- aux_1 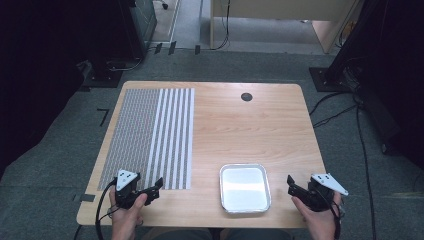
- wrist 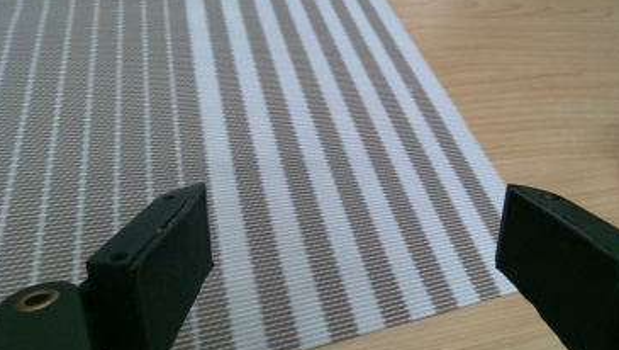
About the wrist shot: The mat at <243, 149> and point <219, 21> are 10.5 cm apart.
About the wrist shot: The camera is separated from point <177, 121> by 18.2 cm.
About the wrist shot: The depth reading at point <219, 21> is 23.5 cm.
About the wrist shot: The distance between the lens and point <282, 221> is 15.9 cm.
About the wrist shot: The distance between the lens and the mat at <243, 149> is 17.8 cm.
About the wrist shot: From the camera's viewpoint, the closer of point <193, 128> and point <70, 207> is point <70, 207>.
